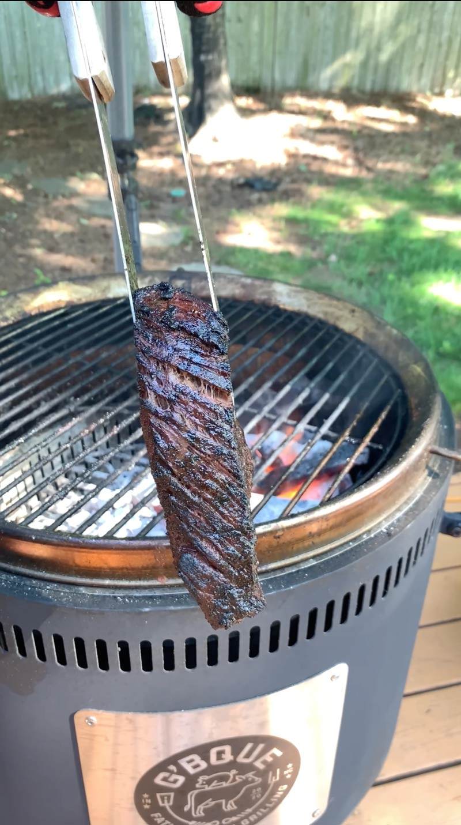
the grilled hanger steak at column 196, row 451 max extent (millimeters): 220
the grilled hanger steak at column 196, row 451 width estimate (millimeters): 60
